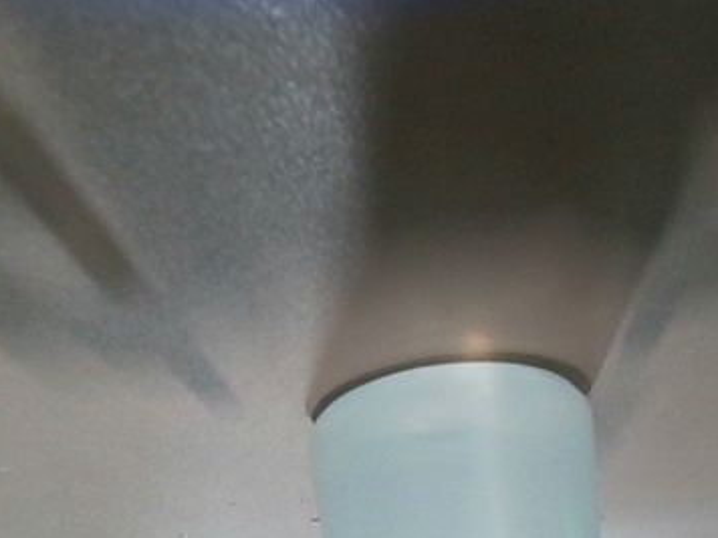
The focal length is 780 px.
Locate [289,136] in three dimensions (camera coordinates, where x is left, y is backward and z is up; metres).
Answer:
(0.009, -0.103, 0.017)

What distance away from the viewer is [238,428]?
19.7cm

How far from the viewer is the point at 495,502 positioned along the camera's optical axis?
0.525 ft

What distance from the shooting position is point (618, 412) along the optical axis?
206mm

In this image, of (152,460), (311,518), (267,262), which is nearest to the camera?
(267,262)

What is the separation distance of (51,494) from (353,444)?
106 millimetres

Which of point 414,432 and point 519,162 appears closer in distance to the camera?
point 519,162

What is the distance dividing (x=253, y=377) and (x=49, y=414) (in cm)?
4.7

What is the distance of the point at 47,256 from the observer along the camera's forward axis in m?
0.125

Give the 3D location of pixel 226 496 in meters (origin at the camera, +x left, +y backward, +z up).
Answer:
(0.040, -0.248, -0.071)

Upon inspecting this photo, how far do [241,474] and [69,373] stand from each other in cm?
8.1

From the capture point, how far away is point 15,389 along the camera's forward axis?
168 mm

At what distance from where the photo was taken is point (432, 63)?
0.093m

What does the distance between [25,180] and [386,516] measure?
0.326ft

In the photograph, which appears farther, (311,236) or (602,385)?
(602,385)

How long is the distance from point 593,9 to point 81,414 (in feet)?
0.470

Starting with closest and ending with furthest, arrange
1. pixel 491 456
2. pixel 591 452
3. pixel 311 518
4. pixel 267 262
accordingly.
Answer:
pixel 267 262, pixel 491 456, pixel 591 452, pixel 311 518

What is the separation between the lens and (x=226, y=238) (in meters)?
0.123

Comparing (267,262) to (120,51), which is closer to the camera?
(120,51)

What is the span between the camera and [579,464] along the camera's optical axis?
17.5 cm

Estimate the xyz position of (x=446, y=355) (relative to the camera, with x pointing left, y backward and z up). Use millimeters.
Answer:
(-19, -168, -19)

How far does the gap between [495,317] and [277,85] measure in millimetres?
75

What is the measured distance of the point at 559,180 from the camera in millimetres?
113
